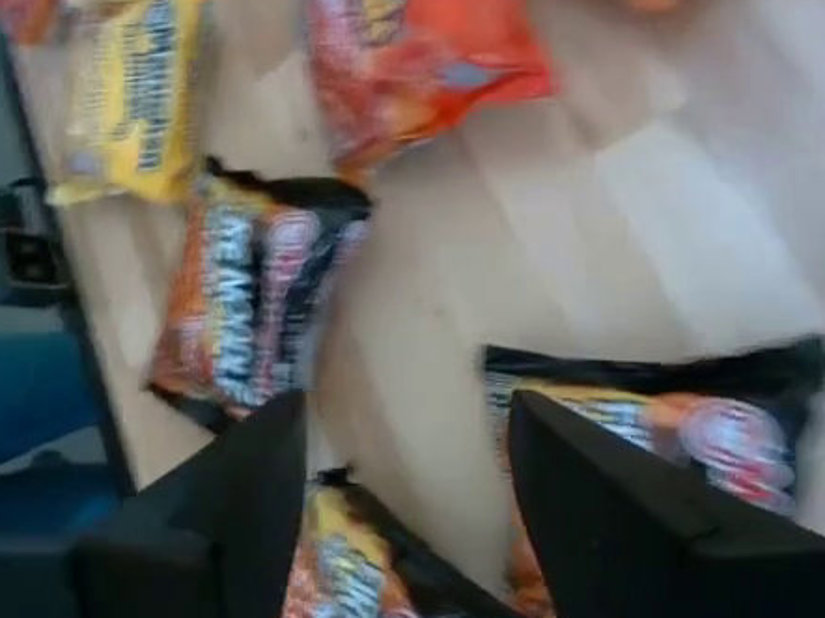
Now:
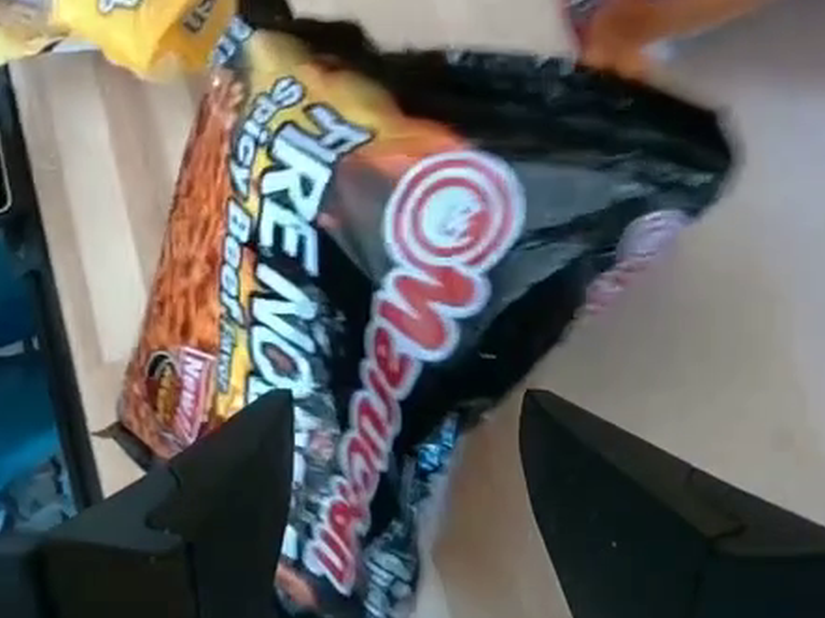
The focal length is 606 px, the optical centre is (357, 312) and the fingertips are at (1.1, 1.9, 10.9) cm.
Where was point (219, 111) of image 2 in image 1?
[199, 211]
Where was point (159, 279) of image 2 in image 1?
[172, 291]
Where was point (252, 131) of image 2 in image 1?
[217, 215]
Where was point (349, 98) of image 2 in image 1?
[255, 199]
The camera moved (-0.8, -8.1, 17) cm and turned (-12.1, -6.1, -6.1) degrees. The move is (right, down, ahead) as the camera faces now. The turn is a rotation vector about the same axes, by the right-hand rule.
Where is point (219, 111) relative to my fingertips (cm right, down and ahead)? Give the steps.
Match in image 1: (199, 211)
Lens distortion: small
With the camera's turn undone = (199, 211) rotated by (12.1, 6.1, 6.1) degrees = (278, 63)
Parallax in x = 278 - 219 = 59 px
Pixels from centre = 278 - 357 = -79 px
Depth = (focal length · move right - pixels from centre · move ahead) / parallax = (606 · (-0.8) - (-79) · 17) / 59 = (-484.8 - (-1343)) / 59 = 858.2 / 59 = 14.5 cm
Right of the camera = (x - centre x) · depth / focal length = (219 - 357) · 14.5 / 606 = -3.3 cm
Down from the camera = (y - centre y) · depth / focal length = (111 - 312) · 14.5 / 606 = -4.8 cm
Offset = (right, down, depth) - fingertips = (-3.3, -4.8, 14.5) - (1.1, 1.9, 10.9) = (-4.4, -6.7, 3.6) cm
If I closed now, would that point be between the fingertips? no
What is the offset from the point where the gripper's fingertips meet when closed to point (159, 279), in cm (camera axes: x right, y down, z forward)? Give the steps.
Match in image 1: (172, 291)
Lens distortion: small
With the camera's turn undone = (172, 291) rotated by (12.1, 6.1, 6.1) degrees = (246, 146)
Parallax in y = 146 - 279 = -133 px
Pixels from centre = 146 - 312 = -166 px
Depth = (focal length · move down - pixels from centre · move ahead) / parallax = (606 · (-8.1) - (-166) · 17) / (-133) = (-4908.6 - (-2822)) / (-133) = -2086.6 / (-133) = 15.7 cm
Right of the camera = (x - centre x) · depth / focal length = (159 - 357) · 15.7 / 606 = -5.1 cm
Down from the camera = (y - centre y) · depth / focal length = (279 - 312) · 15.7 / 606 = -0.9 cm
Offset = (right, down, depth) - fingertips = (-5.1, -0.9, 15.7) - (1.1, 1.9, 10.9) = (-6.2, -2.8, 4.8) cm
If I closed now, would that point be between the fingertips? no
